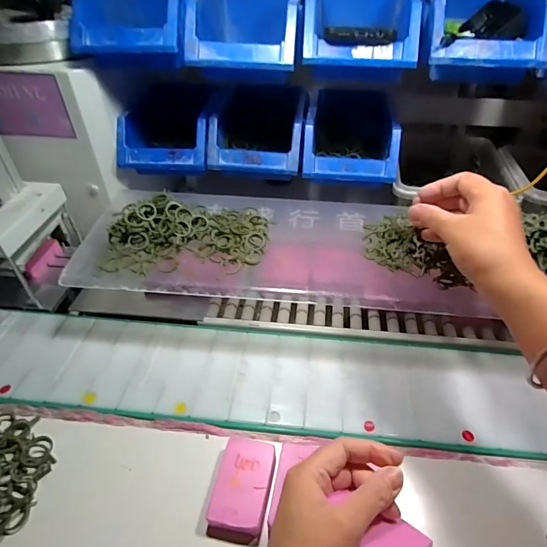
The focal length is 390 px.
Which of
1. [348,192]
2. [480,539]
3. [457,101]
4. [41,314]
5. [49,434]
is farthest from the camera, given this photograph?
[348,192]

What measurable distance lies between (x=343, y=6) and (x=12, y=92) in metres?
0.425

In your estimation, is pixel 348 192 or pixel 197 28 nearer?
pixel 197 28

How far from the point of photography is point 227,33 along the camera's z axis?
1.807ft

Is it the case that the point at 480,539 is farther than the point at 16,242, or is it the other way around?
the point at 16,242

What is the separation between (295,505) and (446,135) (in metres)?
0.585

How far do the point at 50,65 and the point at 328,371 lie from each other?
1.597 feet

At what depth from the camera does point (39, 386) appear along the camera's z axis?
42.4 centimetres

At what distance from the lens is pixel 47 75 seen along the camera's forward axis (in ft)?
1.530

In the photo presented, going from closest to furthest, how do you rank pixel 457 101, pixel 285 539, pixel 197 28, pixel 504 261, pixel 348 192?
1. pixel 285 539
2. pixel 504 261
3. pixel 197 28
4. pixel 457 101
5. pixel 348 192

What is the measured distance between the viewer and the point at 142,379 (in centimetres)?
42.9

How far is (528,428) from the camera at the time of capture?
0.377 m

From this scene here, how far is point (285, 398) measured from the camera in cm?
40.8

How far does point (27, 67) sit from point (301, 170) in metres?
0.341

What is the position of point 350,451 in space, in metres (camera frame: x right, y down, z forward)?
(0.058, 0.134, 0.293)

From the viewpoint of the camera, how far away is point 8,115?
19.53 inches

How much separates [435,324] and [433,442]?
15.9cm

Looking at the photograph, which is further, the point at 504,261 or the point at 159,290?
the point at 159,290

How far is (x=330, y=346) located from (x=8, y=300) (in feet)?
1.441

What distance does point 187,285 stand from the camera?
41.1cm

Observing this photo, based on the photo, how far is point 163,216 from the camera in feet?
1.457

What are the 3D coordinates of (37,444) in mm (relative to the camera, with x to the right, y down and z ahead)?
(-222, 161, 383)

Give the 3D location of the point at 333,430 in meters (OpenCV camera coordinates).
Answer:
(0.059, 0.154, 0.382)
